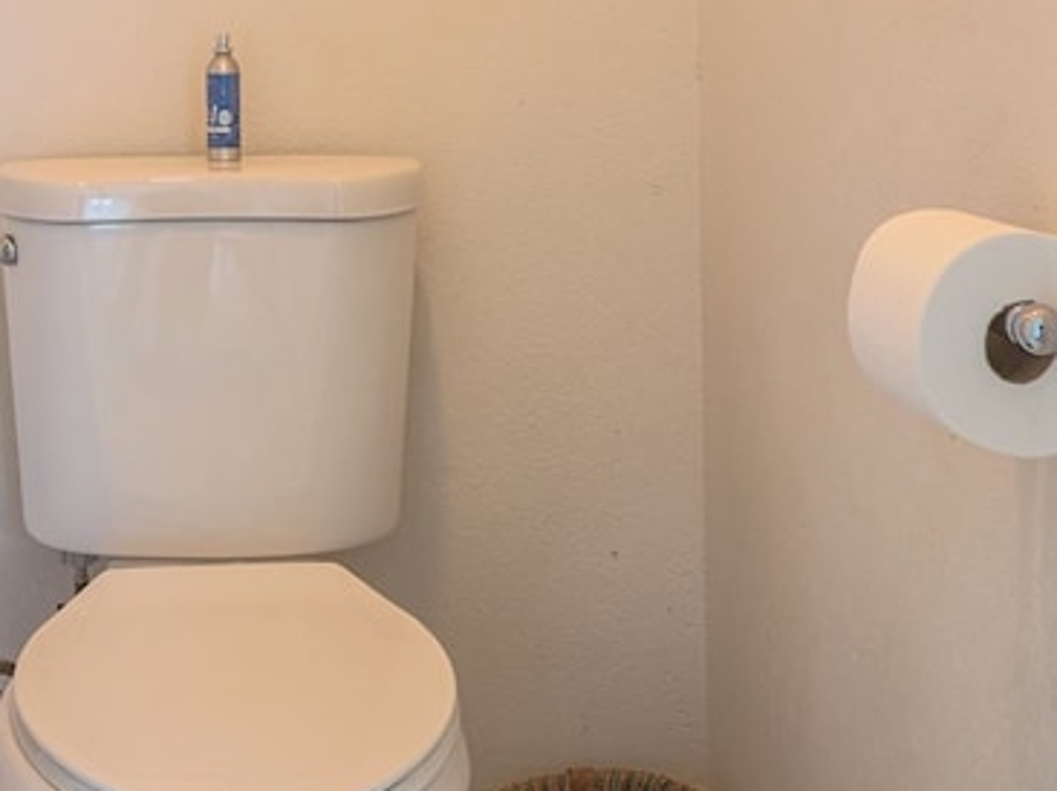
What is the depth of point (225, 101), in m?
1.774
